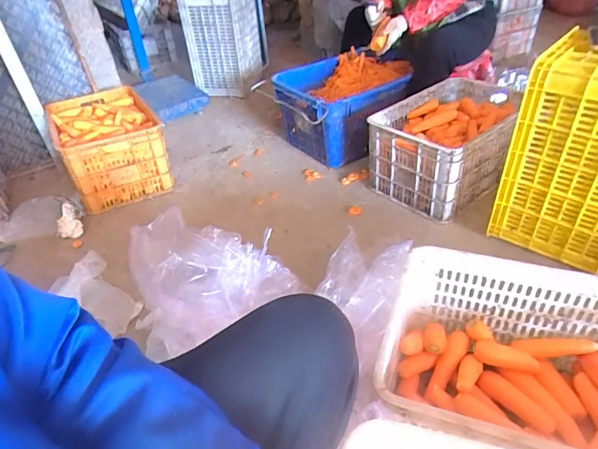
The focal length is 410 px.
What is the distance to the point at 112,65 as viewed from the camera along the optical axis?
2.07m

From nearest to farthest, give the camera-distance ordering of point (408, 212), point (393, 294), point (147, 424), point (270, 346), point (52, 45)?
point (147, 424) < point (270, 346) < point (393, 294) < point (408, 212) < point (52, 45)

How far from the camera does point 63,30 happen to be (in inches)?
71.56

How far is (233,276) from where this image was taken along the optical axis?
33.24 inches

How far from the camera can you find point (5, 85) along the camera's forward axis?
1710 mm

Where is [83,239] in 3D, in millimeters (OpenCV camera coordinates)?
(-734, 52, 1415)

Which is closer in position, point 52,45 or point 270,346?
point 270,346

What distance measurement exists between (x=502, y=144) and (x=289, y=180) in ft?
2.35

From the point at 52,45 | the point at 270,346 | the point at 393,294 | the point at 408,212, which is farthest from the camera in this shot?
the point at 52,45

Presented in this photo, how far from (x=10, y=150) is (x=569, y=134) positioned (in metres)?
2.04

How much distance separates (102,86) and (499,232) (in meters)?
1.74

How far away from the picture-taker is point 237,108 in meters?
2.09

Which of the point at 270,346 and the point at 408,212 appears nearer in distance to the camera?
the point at 270,346

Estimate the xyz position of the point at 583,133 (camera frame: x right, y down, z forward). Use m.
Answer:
(0.648, -0.207, 0.931)

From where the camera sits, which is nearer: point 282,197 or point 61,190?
point 282,197

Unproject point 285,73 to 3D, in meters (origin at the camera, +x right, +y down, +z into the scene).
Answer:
(-0.054, -0.623, 1.703)

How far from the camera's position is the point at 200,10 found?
80.90 inches

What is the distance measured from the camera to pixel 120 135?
142.5 centimetres

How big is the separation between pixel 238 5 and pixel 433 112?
1326 mm

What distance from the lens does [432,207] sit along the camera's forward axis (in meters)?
1.31

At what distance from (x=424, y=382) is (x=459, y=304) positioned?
0.18 meters

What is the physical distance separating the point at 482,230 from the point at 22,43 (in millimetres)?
1976

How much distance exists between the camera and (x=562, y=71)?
91.3 centimetres
